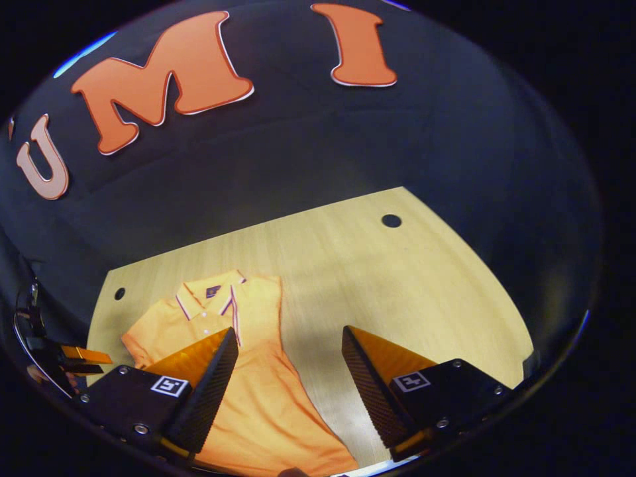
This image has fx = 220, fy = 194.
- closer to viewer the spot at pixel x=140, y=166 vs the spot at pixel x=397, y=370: the spot at pixel x=397, y=370
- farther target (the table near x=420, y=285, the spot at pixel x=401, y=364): the table near x=420, y=285
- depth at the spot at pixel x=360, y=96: 14 inches
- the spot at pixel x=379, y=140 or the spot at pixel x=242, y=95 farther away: the spot at pixel x=379, y=140
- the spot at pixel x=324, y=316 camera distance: 14 inches
